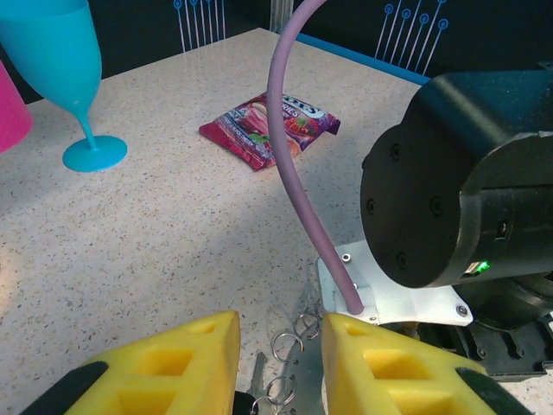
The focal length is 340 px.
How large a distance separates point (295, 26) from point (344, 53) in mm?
666

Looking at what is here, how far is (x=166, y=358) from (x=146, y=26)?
64.3 centimetres

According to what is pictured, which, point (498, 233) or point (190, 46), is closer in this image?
point (498, 233)

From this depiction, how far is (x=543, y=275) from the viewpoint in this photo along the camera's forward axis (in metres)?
0.149

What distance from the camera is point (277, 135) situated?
5.39 inches

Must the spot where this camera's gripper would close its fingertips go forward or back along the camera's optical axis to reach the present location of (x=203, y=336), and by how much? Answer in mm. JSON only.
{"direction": "back", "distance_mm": 18}

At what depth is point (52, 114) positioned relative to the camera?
0.476 metres

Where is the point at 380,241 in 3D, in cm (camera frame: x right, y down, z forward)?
(4.1, 1.4, 13.3)

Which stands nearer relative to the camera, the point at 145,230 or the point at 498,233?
the point at 498,233

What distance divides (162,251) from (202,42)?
0.524 meters

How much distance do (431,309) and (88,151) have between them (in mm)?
412

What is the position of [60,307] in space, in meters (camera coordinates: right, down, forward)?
(-0.180, 0.084, 0.278)

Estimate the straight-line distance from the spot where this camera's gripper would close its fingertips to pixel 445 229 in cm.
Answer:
5.6

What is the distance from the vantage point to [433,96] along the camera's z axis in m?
0.102

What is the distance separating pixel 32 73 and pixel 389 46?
63.4cm

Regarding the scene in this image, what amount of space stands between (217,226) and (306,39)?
619 millimetres

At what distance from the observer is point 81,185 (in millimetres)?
380

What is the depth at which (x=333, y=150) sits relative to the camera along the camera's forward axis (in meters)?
0.460

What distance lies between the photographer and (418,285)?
112 mm

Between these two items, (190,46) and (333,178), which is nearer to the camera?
(333,178)

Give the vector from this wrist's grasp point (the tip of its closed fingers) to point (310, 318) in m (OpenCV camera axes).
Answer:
(0.028, 0.061, 0.193)

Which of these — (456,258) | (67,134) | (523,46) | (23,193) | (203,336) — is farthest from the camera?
(523,46)

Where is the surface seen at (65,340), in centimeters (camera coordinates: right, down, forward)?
(-16.5, 10.4, 25.9)

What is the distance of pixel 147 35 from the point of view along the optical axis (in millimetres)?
587

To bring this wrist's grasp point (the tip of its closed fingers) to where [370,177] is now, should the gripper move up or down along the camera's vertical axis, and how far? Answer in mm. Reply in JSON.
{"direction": "up", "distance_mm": 46}

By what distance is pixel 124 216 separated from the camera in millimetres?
352

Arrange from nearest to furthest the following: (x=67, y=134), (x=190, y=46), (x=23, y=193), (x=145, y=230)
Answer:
(x=145, y=230), (x=23, y=193), (x=67, y=134), (x=190, y=46)
